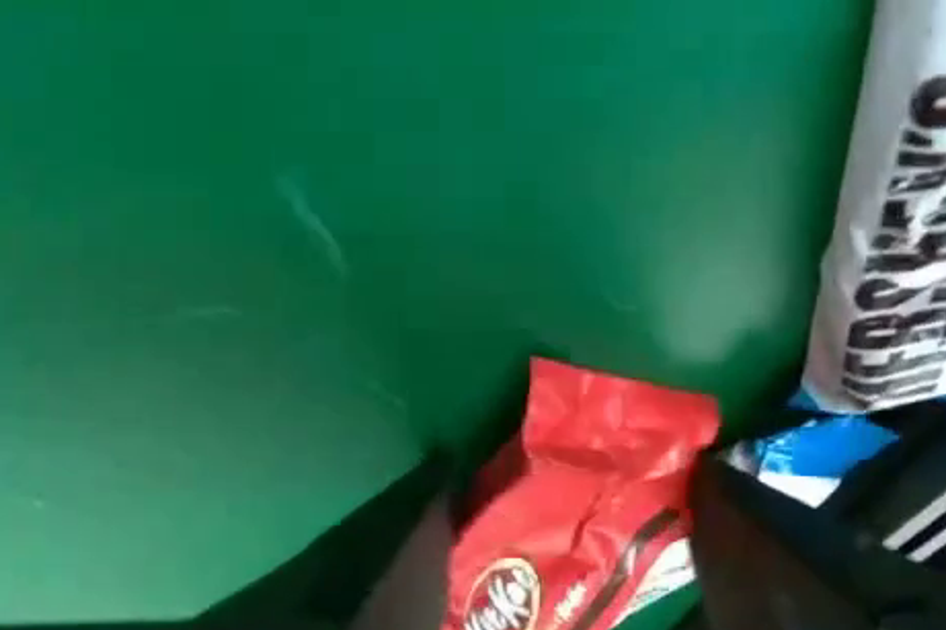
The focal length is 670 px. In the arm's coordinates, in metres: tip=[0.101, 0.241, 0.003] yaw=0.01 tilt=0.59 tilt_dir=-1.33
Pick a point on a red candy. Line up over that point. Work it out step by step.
Red candy: at (579, 522)
Where the gripper would land: (583, 486)
Gap right in the picture ≈ -0.002 m
Gap up in the picture ≈ -0.004 m
Picture right, in the arm's axes = (cos(yaw), sin(yaw)) = (cos(0.01), sin(0.01)) = (1.000, 0.010)
Picture up, in the arm's axes = (-sin(yaw), cos(yaw)) = (-0.010, 1.000)
Move = gap right · picture right + gap up · picture up = -0.002 · (1.000, 0.010) + (-0.004) · (-0.010, 1.000) = (-0.002, -0.004) m
Target = tip + move = (0.101, 0.241) + (-0.002, -0.004) = (0.099, 0.237) m
Length of the move = √((-0.002)² + (-0.004)²) = 0.004 m
Lined up before moving (within 0.02 m)? 0.004 < 0.02, so yes
